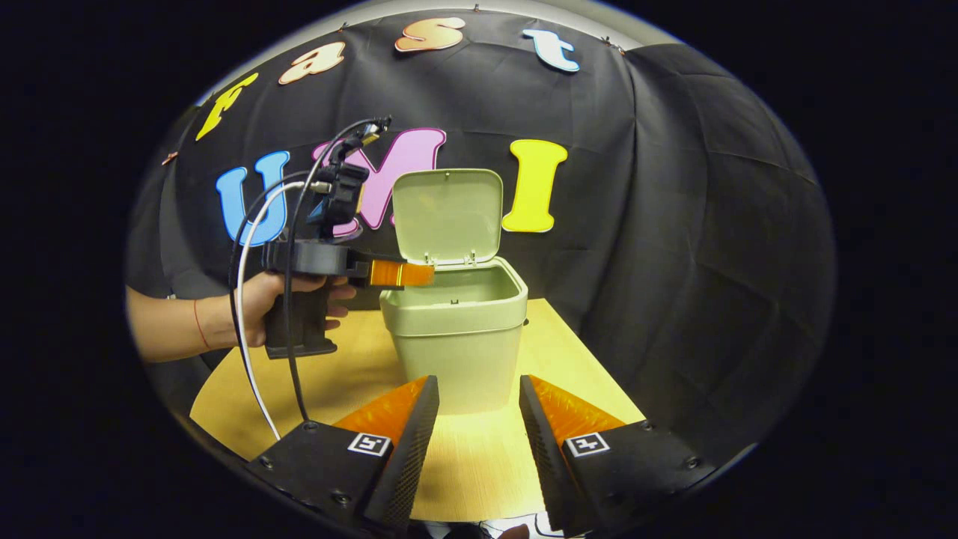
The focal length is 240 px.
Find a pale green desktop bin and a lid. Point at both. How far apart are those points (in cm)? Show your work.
Pale green desktop bin: pixel (453, 319), depth ≈ 27.8 cm
Lid: pixel (447, 199), depth ≈ 39.5 cm
Offset in the image plane ≈ 21.1 cm
Depth offset = 39.5 - 27.8 = 11.7 cm
Straight-line distance = sqrt(offset in the image plane^2 + depth offset^2) = sqrt(21.1^2 + 11.7^2) = 24.1 cm
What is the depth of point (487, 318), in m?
0.283
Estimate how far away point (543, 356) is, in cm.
51.5
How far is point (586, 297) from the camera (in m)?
0.839
